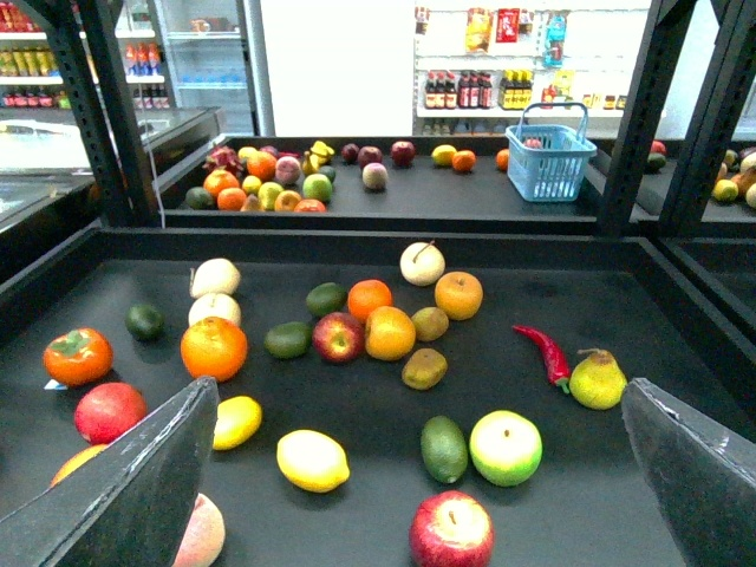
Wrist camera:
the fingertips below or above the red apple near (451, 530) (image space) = Above
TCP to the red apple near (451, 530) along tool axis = 20cm
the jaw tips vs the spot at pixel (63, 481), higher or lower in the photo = Higher
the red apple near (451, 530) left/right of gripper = Right
